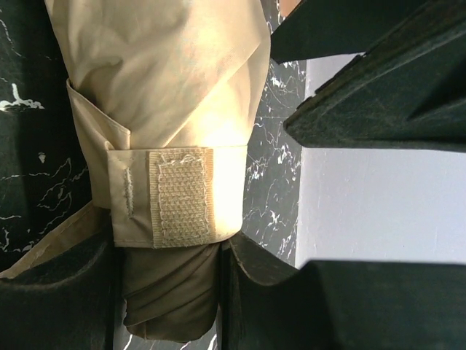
The beige umbrella @ (167, 57): nearer than 0.03 m to the end effector's fingertips? Answer yes or no.
no

